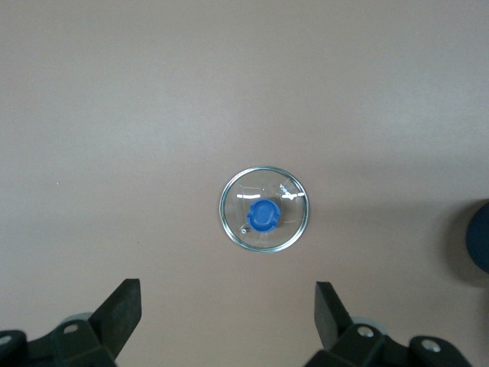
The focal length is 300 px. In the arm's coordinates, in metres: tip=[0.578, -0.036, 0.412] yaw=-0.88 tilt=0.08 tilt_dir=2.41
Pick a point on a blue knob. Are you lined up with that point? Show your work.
Blue knob: at (263, 214)
Going straight down, the gripper lands at: (257, 201)
Offset right in the image: about 0.011 m
Offset up in the image: about -0.023 m
Image right, in the arm's axes = (cos(yaw), sin(yaw)) = (cos(-0.88), sin(-0.88)) = (0.637, -0.771)
Image up, in the arm's axes = (-sin(yaw), cos(yaw)) = (0.771, 0.637)
Move = offset right * image right + offset up * image up = 0.011 * (0.637, -0.771) + (-0.023) * (0.771, 0.637) = (-0.011, -0.023) m
New position = tip + move = (0.578, -0.036) + (-0.011, -0.023) = (0.567, -0.059) m
Distance to move = sqrt((-0.011)^2 + (-0.023)^2) = 0.025 m
Lined up (within 0.02 m)? 0.025 >= 0.02, so no
